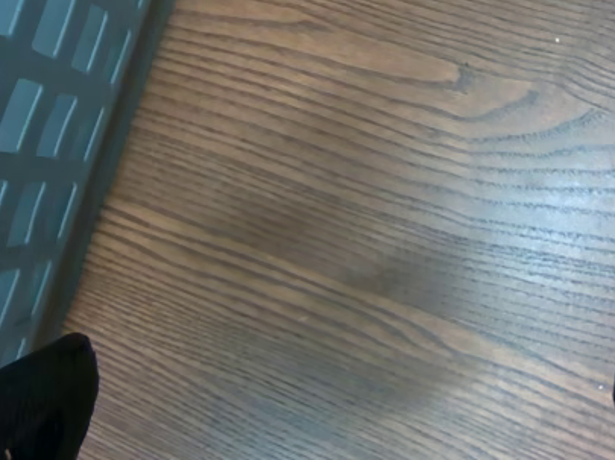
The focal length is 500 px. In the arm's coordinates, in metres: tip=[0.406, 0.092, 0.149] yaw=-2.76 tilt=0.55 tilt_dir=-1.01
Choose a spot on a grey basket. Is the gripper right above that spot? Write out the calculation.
Grey basket: at (14, 12)
Spot straight below the gripper: (379, 279)
Offset right in the picture ≈ -0.104 m
Offset up in the picture ≈ 0.089 m
Picture right, in the arm's axes = (cos(yaw), sin(yaw)) = (cos(-2.76), sin(-2.76)) = (-0.928, -0.372)
Picture up, in the arm's axes = (-sin(yaw), cos(yaw)) = (0.372, -0.928)
Move = offset right * picture right + offset up * picture up = -0.104 * (-0.928, -0.372) + 0.089 * (0.372, -0.928) = (0.130, -0.044) m
Target = tip + move = (0.406, 0.092) + (0.130, -0.044) = (0.536, 0.048) m
Distance to move = sqrt(0.130^2 + (-0.044)^2) = 0.137 m
Lined up (within 0.02 m)? 0.137 >= 0.02, so no
